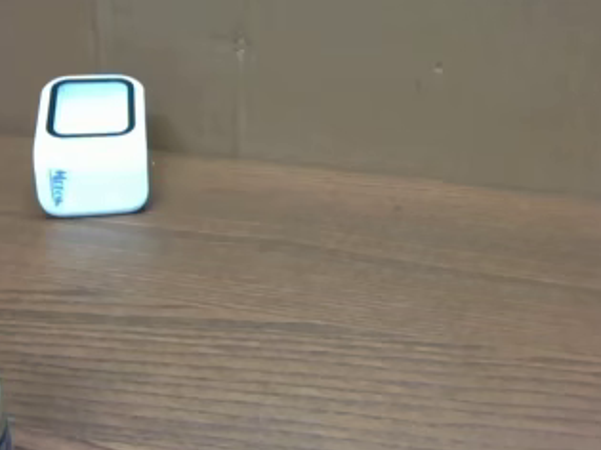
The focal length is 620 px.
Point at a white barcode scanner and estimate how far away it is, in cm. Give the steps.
Position in the image: (88, 145)
Endpoints: (35, 145), (145, 145)
Apparent span = 145 - 35 = 110 px
Actual span ≈ 8.8 cm
Depth = focal length * actual span / apparent span = 620 * 8.8 / 110 = 49.6 cm
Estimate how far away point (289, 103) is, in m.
0.619
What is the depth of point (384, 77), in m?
0.591
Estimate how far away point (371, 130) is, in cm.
61.6
